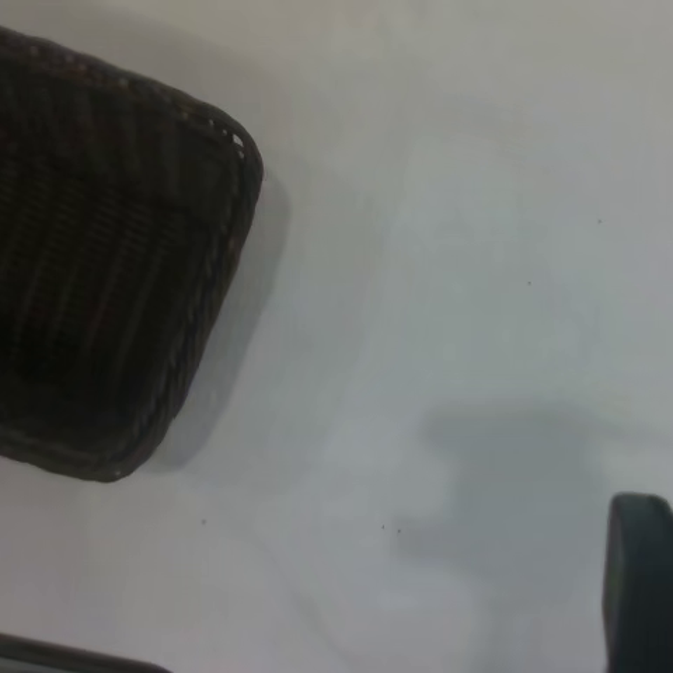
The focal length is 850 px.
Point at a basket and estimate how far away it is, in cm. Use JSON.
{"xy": [129, 181], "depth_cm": 50.2}
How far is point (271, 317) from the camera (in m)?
0.523
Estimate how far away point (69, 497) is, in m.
0.504
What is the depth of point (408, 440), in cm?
52.0
